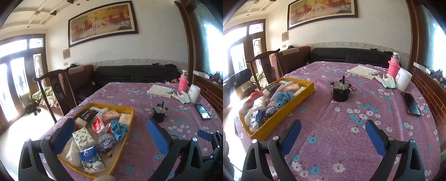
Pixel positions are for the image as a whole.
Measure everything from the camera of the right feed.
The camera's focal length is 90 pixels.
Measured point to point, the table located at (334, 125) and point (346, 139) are 54 mm apart.
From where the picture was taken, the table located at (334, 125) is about 225 mm away.
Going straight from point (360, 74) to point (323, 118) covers 403 mm.
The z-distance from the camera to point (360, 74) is 520 mm.
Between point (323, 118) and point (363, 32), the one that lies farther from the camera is point (363, 32).
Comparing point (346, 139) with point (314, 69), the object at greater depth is point (314, 69).
